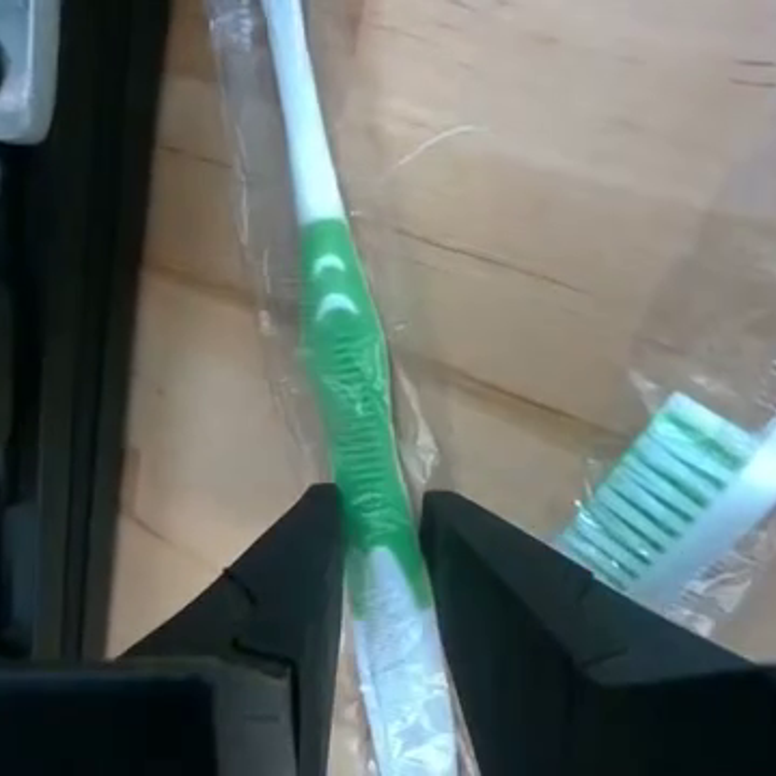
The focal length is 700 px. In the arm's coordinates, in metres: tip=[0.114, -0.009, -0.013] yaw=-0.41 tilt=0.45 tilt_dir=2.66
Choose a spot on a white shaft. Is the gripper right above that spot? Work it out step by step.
White shaft: pixel (305, 134)
Going straight down, the gripper lands at: (389, 515)
Gap right in the image ≈ -0.014 m
Gap up in the image ≈ 0.056 m
Image right, in the arm's axes = (cos(yaw), sin(yaw)) = (cos(-0.41), sin(-0.41)) = (0.917, -0.399)
Image up, in the arm's axes = (-sin(yaw), cos(yaw)) = (0.399, 0.917)
Move = gap right × image right + gap up × image up = -0.014 × (0.917, -0.399) + 0.056 × (0.399, 0.917) = (0.010, 0.057) m
Goal = tip + move = (0.114, -0.009) + (0.010, 0.057) = (0.124, 0.048) m
Distance to move = √(0.010² + 0.057²) = 0.058 m
Lined up (within 0.02 m)? 0.058 ≥ 0.02, so no
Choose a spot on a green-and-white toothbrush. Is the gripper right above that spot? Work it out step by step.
Green-and-white toothbrush: pixel (341, 369)
Going straight down, the gripper lands at: (389, 515)
Gap right in the image ≈ -0.006 m
Gap up in the image ≈ 0.025 m
Image right, in the arm's axes = (cos(yaw), sin(yaw)) = (cos(-0.41), sin(-0.41)) = (0.917, -0.399)
Image up, in the arm's axes = (-sin(yaw), cos(yaw)) = (0.399, 0.917)
Move = gap right × image right + gap up × image up = -0.006 × (0.917, -0.399) + 0.025 × (0.399, 0.917) = (0.004, 0.025) m
Goal = tip + move = (0.114, -0.009) + (0.004, 0.025) = (0.118, 0.016) m
Distance to move = √(0.004² + 0.025²) = 0.025 m
Lined up (within 0.02 m)? 0.025 ≥ 0.02, so no
